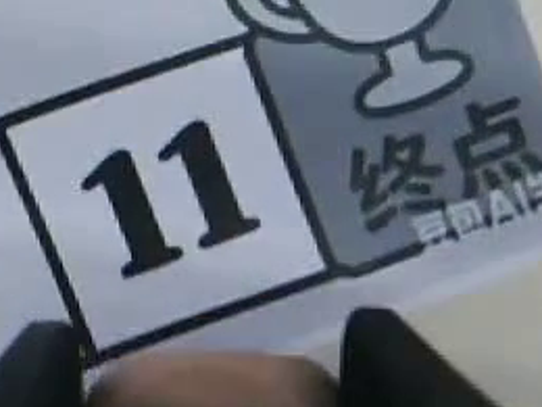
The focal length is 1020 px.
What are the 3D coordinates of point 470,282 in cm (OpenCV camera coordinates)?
(3.6, 1.4, 19.3)

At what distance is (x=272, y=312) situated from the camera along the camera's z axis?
0.617 ft

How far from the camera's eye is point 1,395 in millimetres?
95

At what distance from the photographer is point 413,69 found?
186 mm

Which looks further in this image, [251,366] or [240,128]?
[240,128]

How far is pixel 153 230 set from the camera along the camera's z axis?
7.20 inches

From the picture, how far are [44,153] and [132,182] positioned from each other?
0.02 m

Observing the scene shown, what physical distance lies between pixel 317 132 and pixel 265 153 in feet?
0.03

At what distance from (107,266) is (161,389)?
0.07 metres

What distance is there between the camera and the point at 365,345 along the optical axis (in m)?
0.11

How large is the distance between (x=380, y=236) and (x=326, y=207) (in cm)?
1.1

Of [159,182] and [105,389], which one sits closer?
[105,389]

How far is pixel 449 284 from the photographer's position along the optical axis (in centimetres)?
19.2

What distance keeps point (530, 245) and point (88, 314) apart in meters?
0.08

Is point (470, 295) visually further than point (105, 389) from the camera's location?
Yes

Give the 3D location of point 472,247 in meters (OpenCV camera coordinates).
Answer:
(0.036, 0.008, 0.192)

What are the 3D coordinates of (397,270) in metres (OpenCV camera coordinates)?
(0.023, 0.012, 0.190)

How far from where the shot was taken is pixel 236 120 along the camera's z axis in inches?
7.18

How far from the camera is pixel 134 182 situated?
0.594 feet

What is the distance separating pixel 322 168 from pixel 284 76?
0.058 ft

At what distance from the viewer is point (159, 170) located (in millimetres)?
181
